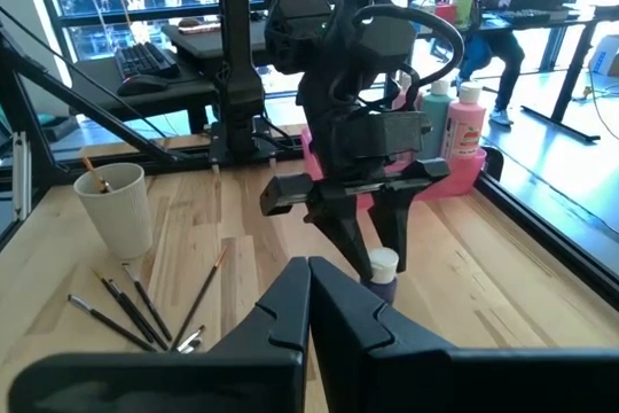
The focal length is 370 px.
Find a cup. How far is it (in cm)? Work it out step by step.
Position in the image: (116, 208)
Endpoints: (102, 167), (145, 252)
Apparent size = sqrt((145 - 102)^2 + (252 - 167)^2) = 95 px
Actual size: about 12.4 cm
Distance from the camera = focal length * actual size / apparent size = 370 * 12.4 / 95 = 48.3 cm
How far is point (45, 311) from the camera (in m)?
0.423
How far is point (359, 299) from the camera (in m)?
0.076
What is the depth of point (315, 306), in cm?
8.8
